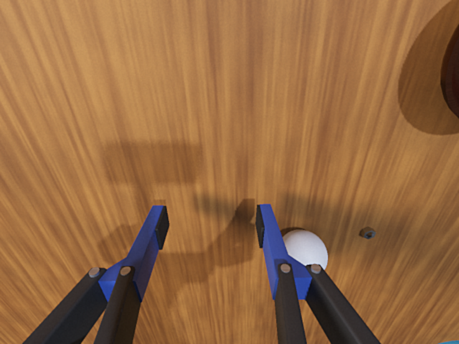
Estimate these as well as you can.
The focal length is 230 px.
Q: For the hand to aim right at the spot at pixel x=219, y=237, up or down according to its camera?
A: Per the wrist feed, pointing the jaws at the spot at pixel x=219, y=237 needs a move down.
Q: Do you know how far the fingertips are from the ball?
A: From the fingertips, the distance to the ball comes to 78mm.
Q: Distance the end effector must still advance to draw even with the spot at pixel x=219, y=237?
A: Measured along the approach axis, the fingertips are short of the spot at pixel x=219, y=237 by 25mm.
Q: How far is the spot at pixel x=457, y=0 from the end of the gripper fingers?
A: From the end effector fingertips to the spot at pixel x=457, y=0 it is 188mm.
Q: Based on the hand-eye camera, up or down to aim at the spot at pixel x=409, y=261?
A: To be aimed dead at the spot at pixel x=409, y=261, I should move in my camera view down.
